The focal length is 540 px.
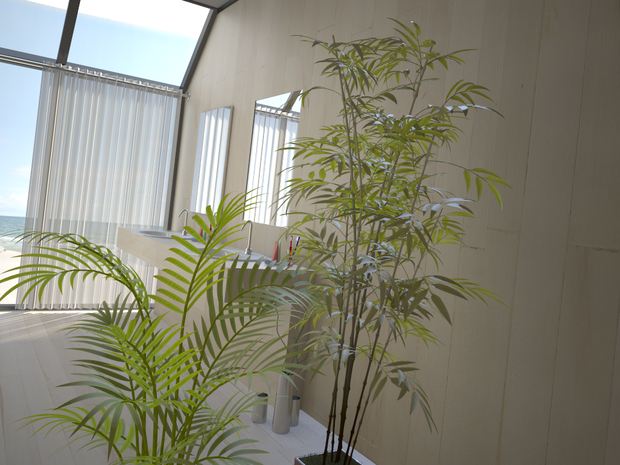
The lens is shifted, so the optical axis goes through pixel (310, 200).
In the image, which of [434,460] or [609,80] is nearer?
[609,80]

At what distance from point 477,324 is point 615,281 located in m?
0.55

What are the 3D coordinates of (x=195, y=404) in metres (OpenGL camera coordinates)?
(-0.29, -0.52, -1.37)

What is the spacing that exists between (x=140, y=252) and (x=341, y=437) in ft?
8.86

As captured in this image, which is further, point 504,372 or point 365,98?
point 365,98

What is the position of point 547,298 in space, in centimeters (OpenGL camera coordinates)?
(80, -33, -180)

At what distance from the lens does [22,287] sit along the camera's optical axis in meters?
4.43

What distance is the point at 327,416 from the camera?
2.76 m

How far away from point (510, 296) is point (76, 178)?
3910 mm

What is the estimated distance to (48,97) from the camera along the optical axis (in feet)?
14.7

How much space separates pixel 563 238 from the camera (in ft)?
5.81

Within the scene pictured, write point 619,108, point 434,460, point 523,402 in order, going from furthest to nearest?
point 434,460
point 523,402
point 619,108

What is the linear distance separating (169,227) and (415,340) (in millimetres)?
3412

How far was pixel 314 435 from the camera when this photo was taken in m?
2.66

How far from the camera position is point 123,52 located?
14.3 metres

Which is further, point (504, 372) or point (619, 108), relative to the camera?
point (504, 372)

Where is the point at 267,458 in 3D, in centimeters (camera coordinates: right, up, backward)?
(-19, -114, -237)

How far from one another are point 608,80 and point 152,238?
124 inches

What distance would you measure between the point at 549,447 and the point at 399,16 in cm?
192

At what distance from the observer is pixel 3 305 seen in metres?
4.48

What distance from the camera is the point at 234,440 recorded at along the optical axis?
2.51m

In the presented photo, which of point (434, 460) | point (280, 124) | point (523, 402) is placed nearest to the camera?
point (523, 402)

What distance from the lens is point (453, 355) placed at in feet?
6.93
